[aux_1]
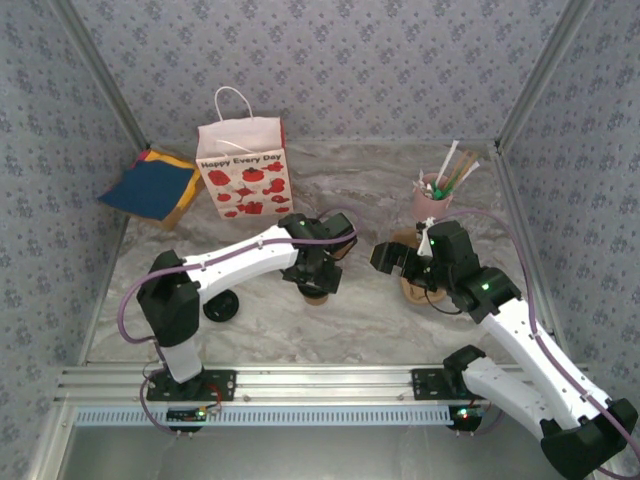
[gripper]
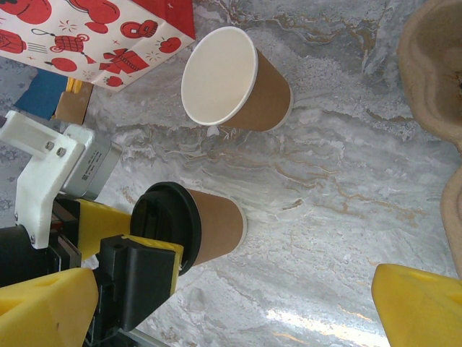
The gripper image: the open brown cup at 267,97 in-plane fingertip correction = 1.2 in right / 1.0 in up
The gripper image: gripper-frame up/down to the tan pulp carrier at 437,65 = 2.3 in up
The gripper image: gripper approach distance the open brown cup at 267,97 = 7.3 in
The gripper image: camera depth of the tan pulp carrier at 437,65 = 7.3 in
